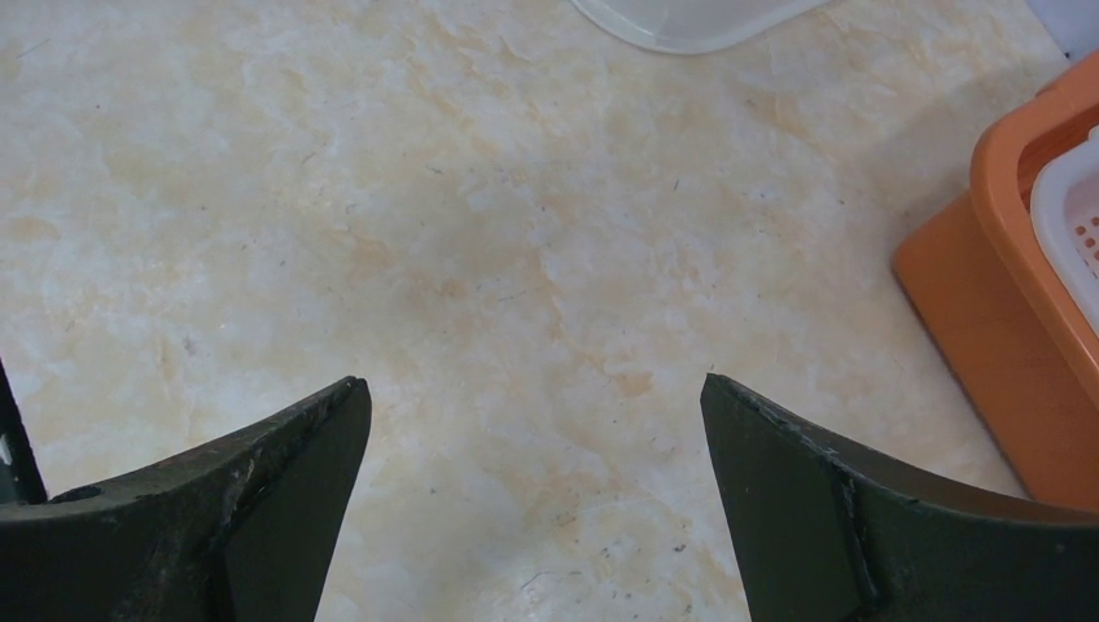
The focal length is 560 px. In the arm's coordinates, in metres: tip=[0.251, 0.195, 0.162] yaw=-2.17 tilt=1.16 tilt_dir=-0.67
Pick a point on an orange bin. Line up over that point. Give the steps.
Orange bin: pixel (1005, 323)
Spot straight below the gripper: (490, 435)
Gap right in the picture: about 0.249 m
Gap up in the picture: about 0.052 m
Picture right, in the arm's axes = (cos(yaw), sin(yaw)) = (cos(-2.17), sin(-2.17)) = (-0.564, -0.826)
Picture up, in the arm's axes = (-sin(yaw), cos(yaw)) = (0.826, -0.564)
Move = gap right * picture right + gap up * picture up = 0.249 * (-0.564, -0.826) + 0.052 * (0.826, -0.564) = (-0.097, -0.235) m
Target = tip + move = (0.251, 0.195) + (-0.097, -0.235) = (0.154, -0.040) m
Length of the move = sqrt((-0.097)^2 + (-0.235)^2) = 0.254 m
Lined up before the move (within 0.02 m)? 0.254 >= 0.02, so no
